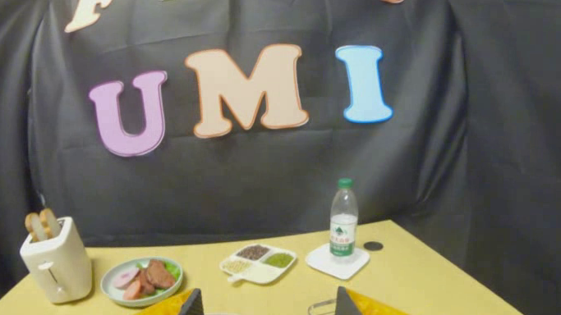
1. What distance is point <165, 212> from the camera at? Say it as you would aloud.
seventy-eight centimetres
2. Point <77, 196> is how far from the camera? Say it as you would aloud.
seventy-four centimetres
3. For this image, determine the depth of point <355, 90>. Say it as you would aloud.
eighty centimetres
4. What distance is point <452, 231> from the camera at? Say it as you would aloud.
eighty-seven centimetres
